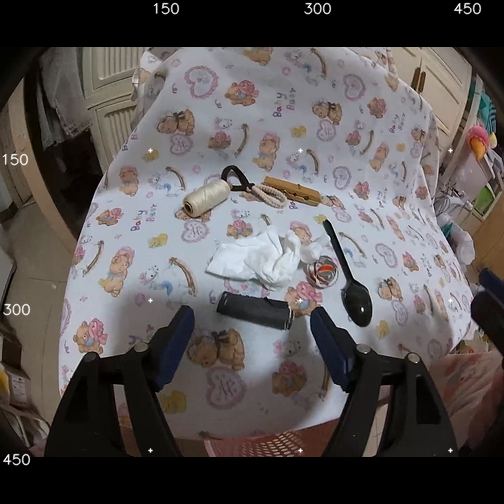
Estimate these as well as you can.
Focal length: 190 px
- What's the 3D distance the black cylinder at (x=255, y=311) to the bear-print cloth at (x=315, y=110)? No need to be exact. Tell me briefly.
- About 214 mm apart.
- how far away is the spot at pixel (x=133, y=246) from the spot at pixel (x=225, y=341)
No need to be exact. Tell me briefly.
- Close to 114 mm.
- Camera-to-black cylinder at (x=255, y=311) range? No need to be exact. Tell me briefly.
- I'd estimate 122 mm.
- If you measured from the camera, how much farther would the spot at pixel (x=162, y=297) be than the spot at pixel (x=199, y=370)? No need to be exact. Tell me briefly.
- The spot at pixel (x=162, y=297) is farther by 25 mm.
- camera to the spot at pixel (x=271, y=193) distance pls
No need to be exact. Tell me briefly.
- Its depth is about 211 mm.
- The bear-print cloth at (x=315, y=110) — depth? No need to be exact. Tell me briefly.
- The bear-print cloth at (x=315, y=110) sits about 161 mm away.
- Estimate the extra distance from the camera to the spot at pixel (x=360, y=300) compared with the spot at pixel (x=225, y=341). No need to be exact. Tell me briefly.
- About 25 mm.
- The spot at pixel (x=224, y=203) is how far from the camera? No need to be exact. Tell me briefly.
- I'd say 196 mm.
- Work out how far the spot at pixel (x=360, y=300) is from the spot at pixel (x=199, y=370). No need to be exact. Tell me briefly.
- They're about 134 mm apart.
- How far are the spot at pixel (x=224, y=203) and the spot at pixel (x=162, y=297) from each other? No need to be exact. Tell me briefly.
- approx 115 mm
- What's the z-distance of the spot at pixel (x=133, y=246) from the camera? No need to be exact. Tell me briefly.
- Roughly 150 mm from the viewpoint.
